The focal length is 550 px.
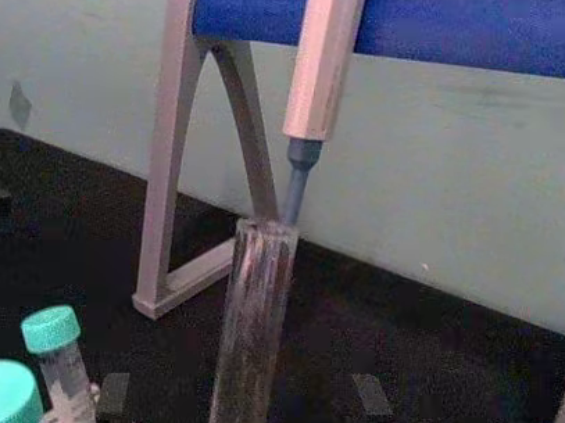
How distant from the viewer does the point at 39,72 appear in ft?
2.365

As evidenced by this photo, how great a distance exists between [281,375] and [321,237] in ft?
0.586

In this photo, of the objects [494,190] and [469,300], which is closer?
[494,190]

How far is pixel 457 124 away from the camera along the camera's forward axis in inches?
16.13

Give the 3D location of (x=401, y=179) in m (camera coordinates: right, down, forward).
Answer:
(0.094, -0.025, 0.451)

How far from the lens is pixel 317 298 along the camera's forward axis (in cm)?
44.3

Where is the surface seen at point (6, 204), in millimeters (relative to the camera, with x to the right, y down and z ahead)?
(-182, -5, 341)

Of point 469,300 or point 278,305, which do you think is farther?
point 469,300

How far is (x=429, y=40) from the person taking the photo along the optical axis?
0.271 metres

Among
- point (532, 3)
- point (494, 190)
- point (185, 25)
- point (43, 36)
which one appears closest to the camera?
point (532, 3)

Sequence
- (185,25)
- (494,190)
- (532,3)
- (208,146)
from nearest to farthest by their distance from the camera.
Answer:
1. (532,3)
2. (185,25)
3. (494,190)
4. (208,146)

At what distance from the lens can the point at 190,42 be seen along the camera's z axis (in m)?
0.361

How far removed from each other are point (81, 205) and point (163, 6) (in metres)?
0.229

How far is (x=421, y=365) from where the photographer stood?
1.242 ft

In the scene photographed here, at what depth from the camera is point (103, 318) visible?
0.409 meters

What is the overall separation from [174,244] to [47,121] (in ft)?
1.211

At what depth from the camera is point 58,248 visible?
499 mm

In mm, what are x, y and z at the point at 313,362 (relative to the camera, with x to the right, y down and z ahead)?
(20, 104, 377)

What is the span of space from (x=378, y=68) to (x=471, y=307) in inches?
7.75

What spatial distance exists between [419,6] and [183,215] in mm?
359

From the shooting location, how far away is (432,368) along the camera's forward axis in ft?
1.238

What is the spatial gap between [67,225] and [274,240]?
1.466 feet

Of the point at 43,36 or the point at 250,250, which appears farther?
the point at 43,36
